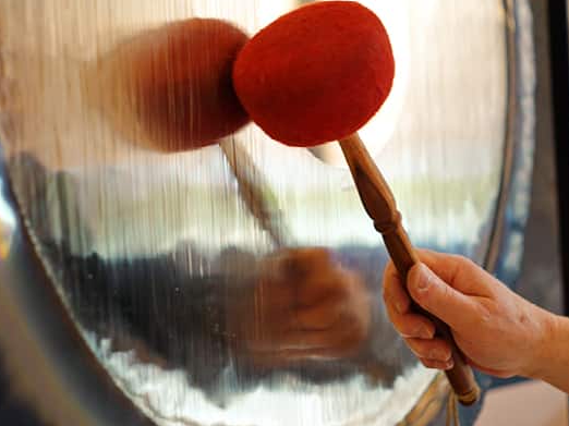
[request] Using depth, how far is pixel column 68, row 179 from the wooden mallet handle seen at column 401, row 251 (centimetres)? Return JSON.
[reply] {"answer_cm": 23.1}
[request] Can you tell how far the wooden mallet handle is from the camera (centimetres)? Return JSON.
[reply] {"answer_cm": 96.1}
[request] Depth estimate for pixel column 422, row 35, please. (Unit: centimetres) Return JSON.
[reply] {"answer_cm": 105.0}
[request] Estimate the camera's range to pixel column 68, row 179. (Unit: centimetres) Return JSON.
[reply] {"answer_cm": 88.4}
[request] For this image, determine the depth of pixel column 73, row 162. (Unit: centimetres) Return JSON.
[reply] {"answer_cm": 88.4}
